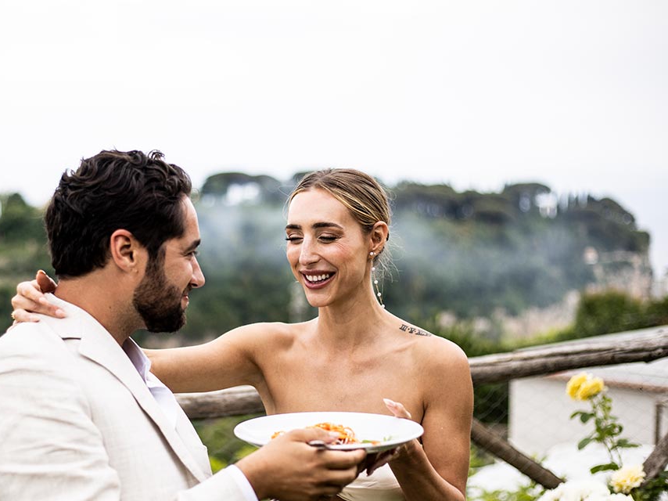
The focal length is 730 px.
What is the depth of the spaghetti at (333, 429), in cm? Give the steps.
Edge pixels: (273, 433), (356, 440)
Actual size ≈ 19.0 cm
Size in the image = √((356 - 273)² + (440 - 433)²) = 83 px
Depth = focal length · actual size / size in the image = 730 · 19.0 / 83 = 167.1 cm
